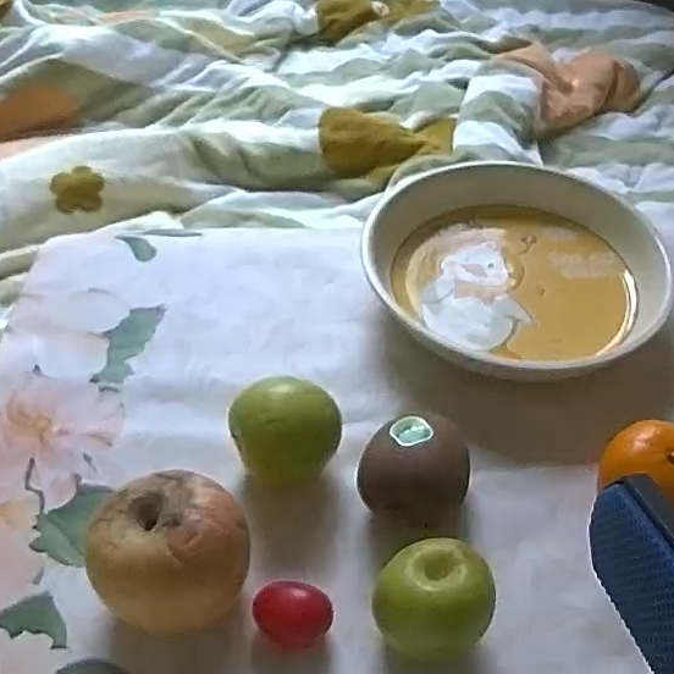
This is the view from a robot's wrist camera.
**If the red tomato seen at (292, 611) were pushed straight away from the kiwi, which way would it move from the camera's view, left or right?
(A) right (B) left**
(B)

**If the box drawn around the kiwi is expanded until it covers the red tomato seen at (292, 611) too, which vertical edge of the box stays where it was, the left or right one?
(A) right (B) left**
(A)

